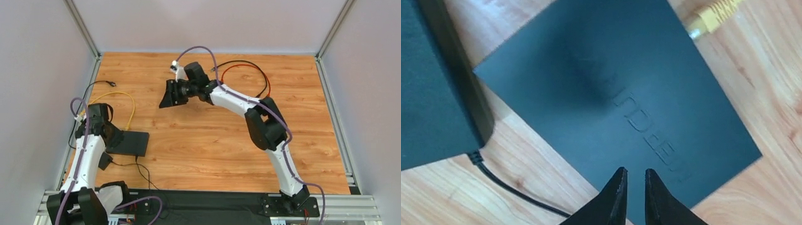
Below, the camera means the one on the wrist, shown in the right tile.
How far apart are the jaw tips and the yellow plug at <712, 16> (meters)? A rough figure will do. Something like 0.10 meters.
